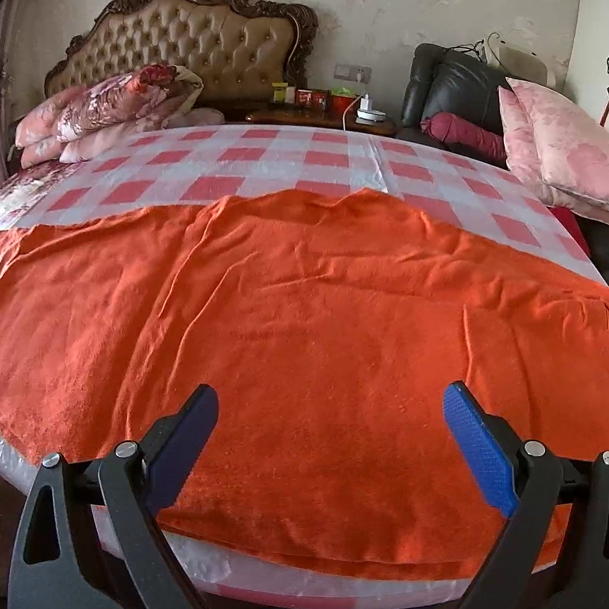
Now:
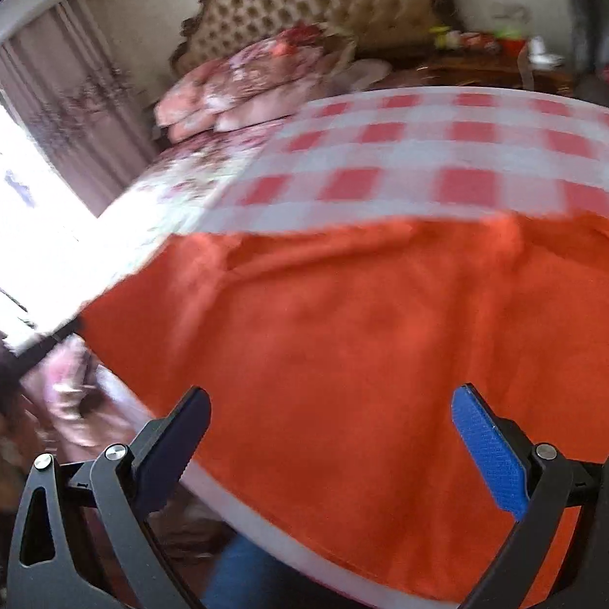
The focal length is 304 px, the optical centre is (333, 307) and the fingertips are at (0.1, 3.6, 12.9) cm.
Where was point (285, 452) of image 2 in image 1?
[25, 375]
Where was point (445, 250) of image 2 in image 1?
[171, 225]
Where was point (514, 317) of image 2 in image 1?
[211, 264]
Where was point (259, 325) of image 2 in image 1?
[30, 288]
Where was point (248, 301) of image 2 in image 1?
[29, 272]
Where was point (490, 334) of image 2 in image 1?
[184, 274]
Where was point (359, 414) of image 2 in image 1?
[79, 339]
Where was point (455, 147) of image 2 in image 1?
[220, 164]
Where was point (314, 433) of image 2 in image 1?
[46, 357]
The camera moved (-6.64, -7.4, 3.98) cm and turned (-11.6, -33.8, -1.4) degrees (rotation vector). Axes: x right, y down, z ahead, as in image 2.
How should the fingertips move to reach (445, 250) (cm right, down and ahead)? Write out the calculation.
In image 1: (171, 225)
Lens distortion: too large to triangulate
Depth ≈ 18.5 cm
Right of the camera ≈ 7.3 cm
Down from the camera ≈ -3.7 cm
Offset = (right, down, depth) − fingertips = (7.3, -3.7, 18.5) − (0.1, 3.6, 12.9) = (7.2, -7.3, 5.6) cm
Between the fingers? no
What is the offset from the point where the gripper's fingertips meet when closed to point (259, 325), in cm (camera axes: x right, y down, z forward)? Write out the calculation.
In image 1: (30, 288)
Lens distortion: large, but it has little effect on this depth
With the camera's turn undone = (30, 288) rotated by (11.6, 33.8, 1.4) degrees = (271, 234)
Parallax in y = 234 − 325 = -91 px
Pixels from centre = 234 − 307 = -73 px
Depth = (focal length × move down − pixels from centre × move ahead) / parallax = (304 × (-7.4) − (-73) × 3.98) / (-91) = (-2249.6 − (-290.54)) / (-91) = -1959.06 / (-91) = 21.5 cm
Right of the camera ≈ -5.4 cm
Down from the camera ≈ 1.3 cm
Offset = (right, down, depth) − fingertips = (-5.4, 1.3, 21.5) − (0.1, 3.6, 12.9) = (-5.5, -2.3, 8.6) cm
Between the fingers? no
